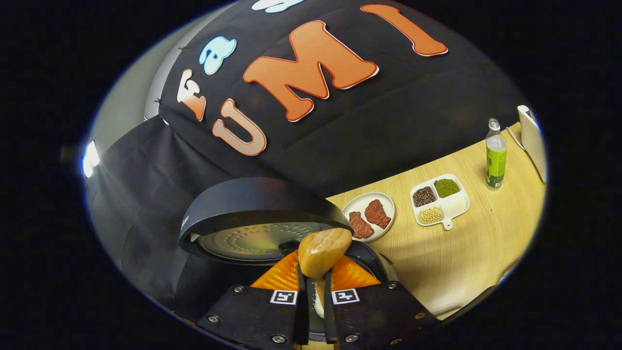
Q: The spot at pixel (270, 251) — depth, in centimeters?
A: approx. 23.9 centimeters
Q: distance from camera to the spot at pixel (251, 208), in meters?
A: approx. 0.097 meters
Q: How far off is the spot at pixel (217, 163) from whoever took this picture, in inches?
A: approx. 30.5 inches
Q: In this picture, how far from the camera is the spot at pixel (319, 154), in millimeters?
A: approx. 577 millimeters
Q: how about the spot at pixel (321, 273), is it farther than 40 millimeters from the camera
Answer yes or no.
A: yes
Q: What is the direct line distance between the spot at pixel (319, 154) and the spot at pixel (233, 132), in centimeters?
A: approx. 39.3 centimeters
